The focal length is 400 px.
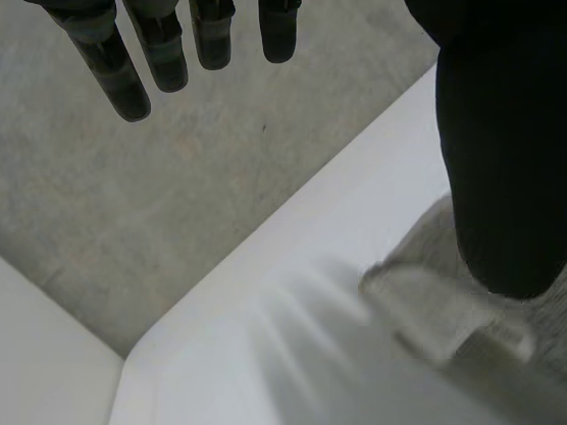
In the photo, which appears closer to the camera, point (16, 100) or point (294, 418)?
point (294, 418)

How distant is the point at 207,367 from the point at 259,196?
0.287 meters

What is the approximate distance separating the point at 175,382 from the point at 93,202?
0.276m

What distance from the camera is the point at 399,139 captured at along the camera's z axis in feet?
1.575

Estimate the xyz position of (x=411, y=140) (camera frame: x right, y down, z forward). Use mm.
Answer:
(145, -82, 449)

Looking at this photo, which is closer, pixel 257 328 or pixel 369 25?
pixel 257 328

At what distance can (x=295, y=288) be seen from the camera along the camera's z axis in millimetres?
330

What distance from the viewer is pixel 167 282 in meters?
0.556

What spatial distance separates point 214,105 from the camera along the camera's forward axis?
543mm

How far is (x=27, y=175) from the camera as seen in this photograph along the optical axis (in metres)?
0.497

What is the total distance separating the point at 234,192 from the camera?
564mm

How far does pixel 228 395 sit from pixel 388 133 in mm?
382

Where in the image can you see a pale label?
(447, 319)

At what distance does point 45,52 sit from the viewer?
486mm

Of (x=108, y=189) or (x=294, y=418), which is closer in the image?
(x=294, y=418)

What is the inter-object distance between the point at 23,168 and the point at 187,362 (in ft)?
1.064

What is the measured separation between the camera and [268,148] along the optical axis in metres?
0.569

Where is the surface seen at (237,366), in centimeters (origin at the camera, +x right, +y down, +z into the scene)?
(-3.4, 11.5, 29.8)
